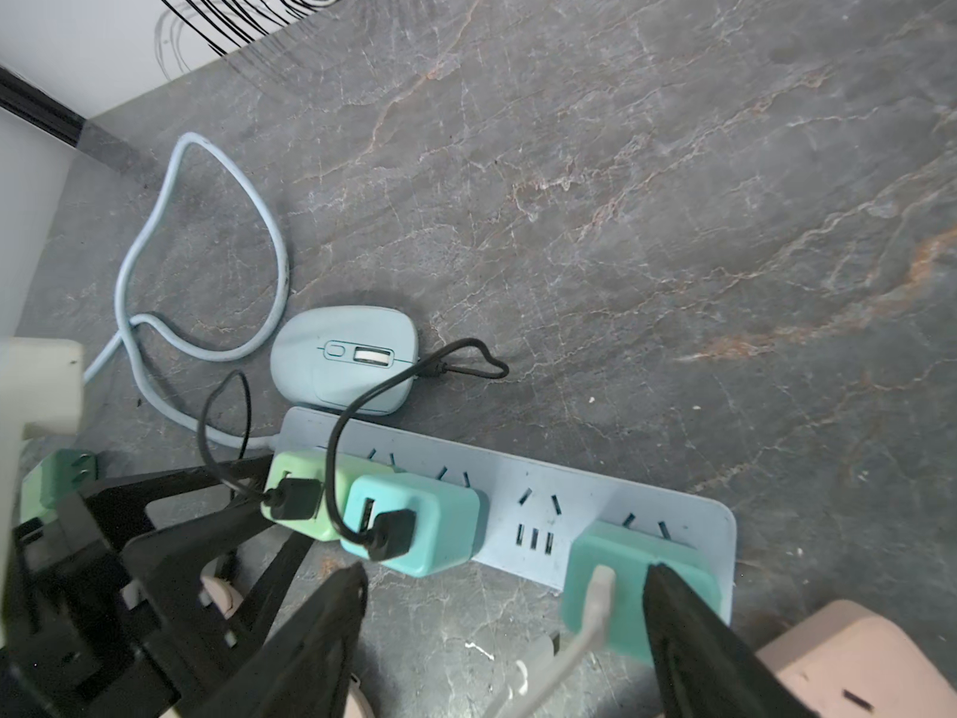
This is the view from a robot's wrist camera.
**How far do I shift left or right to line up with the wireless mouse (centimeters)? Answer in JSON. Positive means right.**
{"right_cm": -9.2}

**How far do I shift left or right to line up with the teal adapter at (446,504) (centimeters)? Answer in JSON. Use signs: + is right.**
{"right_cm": -2.1}

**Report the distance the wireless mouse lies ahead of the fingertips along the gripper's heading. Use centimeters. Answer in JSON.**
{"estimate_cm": 13.6}

